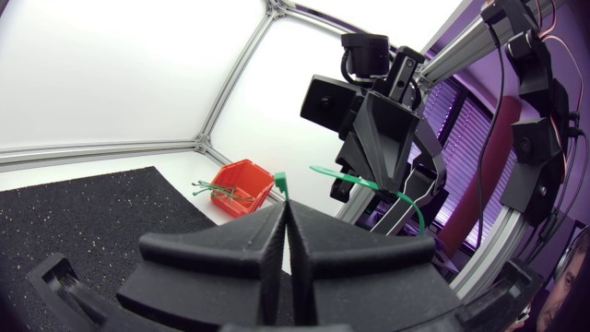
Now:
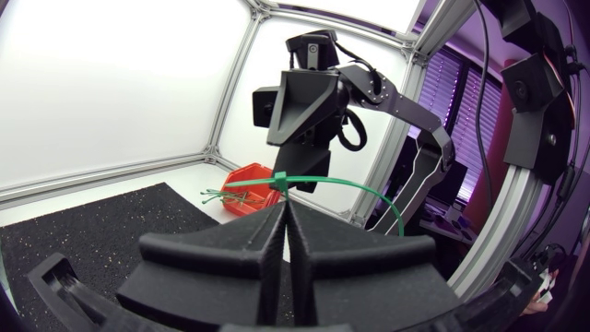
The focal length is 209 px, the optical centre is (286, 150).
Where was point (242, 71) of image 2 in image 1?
[247, 65]
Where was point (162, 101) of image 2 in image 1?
[163, 83]
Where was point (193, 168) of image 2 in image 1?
[182, 155]
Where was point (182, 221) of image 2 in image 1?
[169, 210]
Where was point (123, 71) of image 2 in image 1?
[130, 45]
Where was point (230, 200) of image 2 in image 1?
[220, 195]
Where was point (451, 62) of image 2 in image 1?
[449, 88]
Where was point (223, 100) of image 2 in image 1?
[223, 90]
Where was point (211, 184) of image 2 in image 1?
[201, 175]
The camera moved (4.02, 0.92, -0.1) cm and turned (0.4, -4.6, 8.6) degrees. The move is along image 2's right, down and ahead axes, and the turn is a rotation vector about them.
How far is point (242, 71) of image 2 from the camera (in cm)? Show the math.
Match in image 1: (247, 65)
Lens distortion: too large to triangulate
Estimated depth ≈ 90.5 cm
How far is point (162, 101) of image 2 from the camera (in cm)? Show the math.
Match in image 1: (163, 83)
Lens distortion: too large to triangulate
Estimated depth ≈ 62.0 cm
